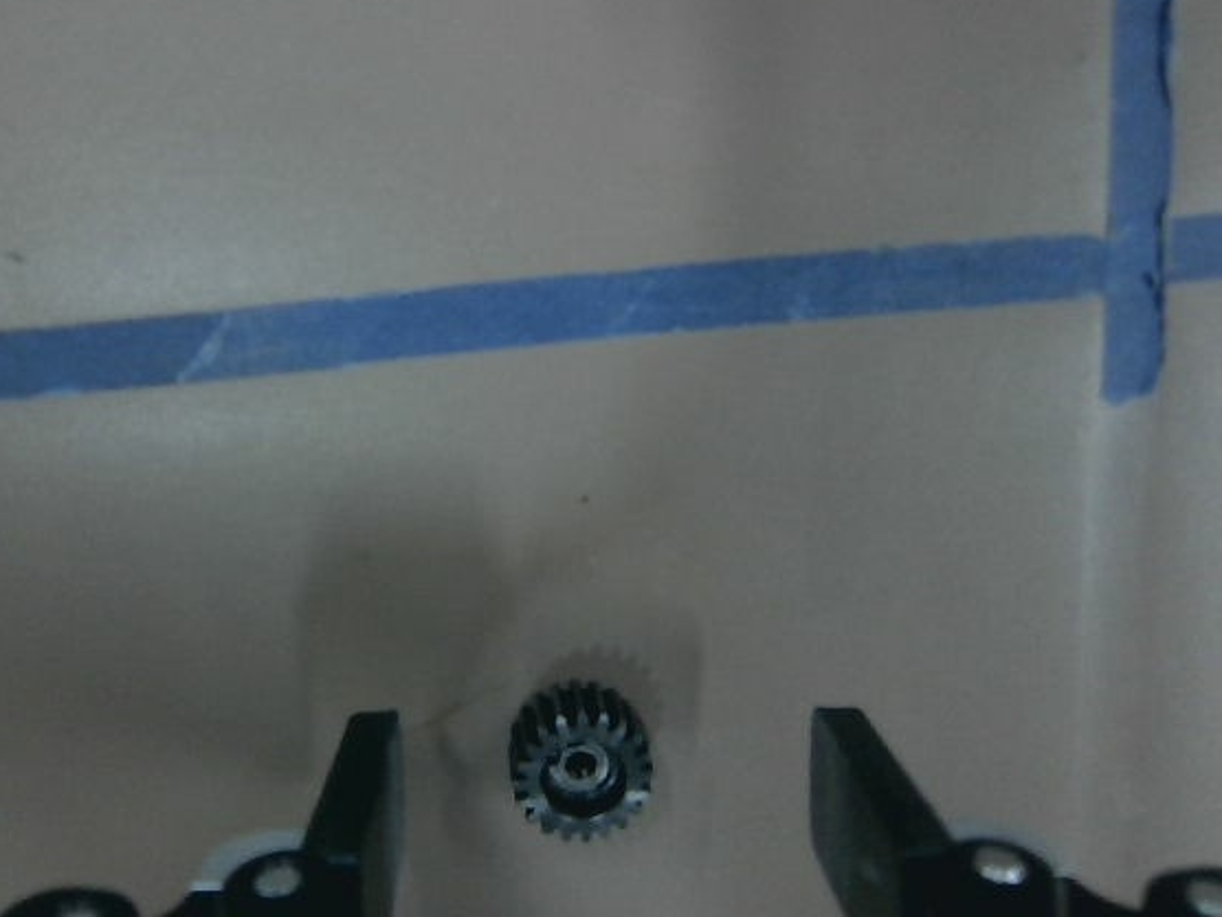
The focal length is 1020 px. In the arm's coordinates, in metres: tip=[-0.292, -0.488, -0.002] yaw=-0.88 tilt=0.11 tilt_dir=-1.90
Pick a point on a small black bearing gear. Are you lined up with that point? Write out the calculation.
Small black bearing gear: at (585, 759)
Going straight down, the gripper lands at: (601, 750)
Gap right in the picture ~ -0.002 m
Gap up in the picture ~ -0.002 m
Picture right, in the arm's axes = (cos(yaw), sin(yaw)) = (cos(-0.88), sin(-0.88)) = (0.637, -0.771)
Picture up, in the arm's axes = (-sin(yaw), cos(yaw)) = (0.771, 0.637)
Move = gap right * picture right + gap up * picture up = -0.002 * (0.637, -0.771) + (-0.002) * (0.771, 0.637) = (-0.003, 0.000) m
Goal = tip + move = (-0.292, -0.488) + (-0.003, 0.000) = (-0.295, -0.488) m
Length of the move = sqrt((-0.003)**2 + 0.000**2) = 0.003 m
Lined up (within 0.02 m)? 0.003 < 0.02, so yes
